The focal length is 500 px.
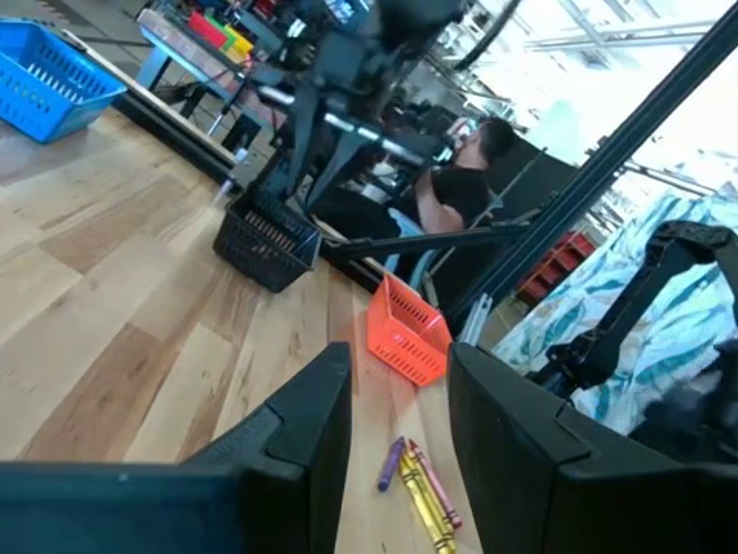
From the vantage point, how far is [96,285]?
1.205 ft

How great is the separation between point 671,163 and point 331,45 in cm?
366.5

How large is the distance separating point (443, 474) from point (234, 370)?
0.791 ft

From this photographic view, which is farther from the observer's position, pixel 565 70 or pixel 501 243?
pixel 565 70

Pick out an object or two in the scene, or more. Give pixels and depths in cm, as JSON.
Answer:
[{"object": "black basket", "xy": [268, 248], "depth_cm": 52.7}]

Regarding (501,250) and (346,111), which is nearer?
(346,111)

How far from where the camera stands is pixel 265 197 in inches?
25.96

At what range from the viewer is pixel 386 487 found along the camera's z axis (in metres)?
0.415

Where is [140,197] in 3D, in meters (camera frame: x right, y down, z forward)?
(-0.241, -0.084, 0.520)

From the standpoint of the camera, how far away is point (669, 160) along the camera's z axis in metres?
3.390

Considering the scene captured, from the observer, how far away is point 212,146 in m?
0.778

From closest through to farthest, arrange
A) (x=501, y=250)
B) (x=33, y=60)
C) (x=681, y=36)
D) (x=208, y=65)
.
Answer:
(x=33, y=60) → (x=501, y=250) → (x=208, y=65) → (x=681, y=36)

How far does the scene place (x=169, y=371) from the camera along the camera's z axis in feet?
1.148

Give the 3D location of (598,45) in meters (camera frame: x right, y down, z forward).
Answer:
(1.773, -1.787, 3.856)

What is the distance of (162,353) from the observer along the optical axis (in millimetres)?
359

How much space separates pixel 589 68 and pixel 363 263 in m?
3.923

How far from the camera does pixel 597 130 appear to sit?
3843mm

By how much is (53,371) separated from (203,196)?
0.394m
